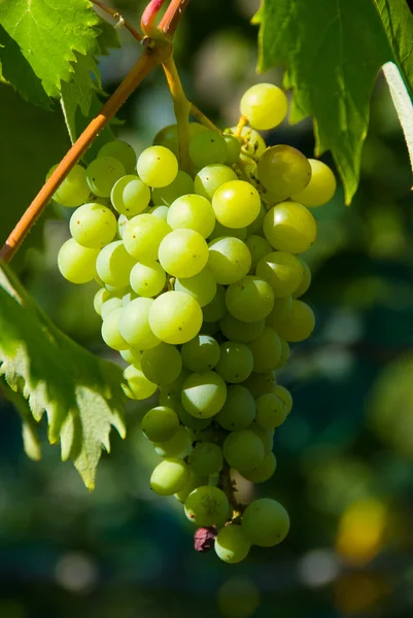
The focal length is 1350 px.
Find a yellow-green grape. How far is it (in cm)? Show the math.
Position in the image: (283, 171)
Endpoints: (275, 146), (290, 196)
Size in the image = √((290 - 275)² + (196 - 146)²) = 52 px
True size ≈ 1.8 cm
Depth = focal length × true size / size in the image = 1350 × 1.8 / 52 = 46.7 cm
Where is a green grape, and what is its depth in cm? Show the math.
Position in the image: (175, 317)
Endpoints: (158, 297), (193, 338)
Size in the image = √((193 - 158)² + (338 - 297)²) = 54 px
True size ≈ 1.8 cm
Depth = focal length × true size / size in the image = 1350 × 1.8 / 54 = 45.0 cm
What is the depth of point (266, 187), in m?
0.474
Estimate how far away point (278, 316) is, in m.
0.482
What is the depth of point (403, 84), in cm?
45.9
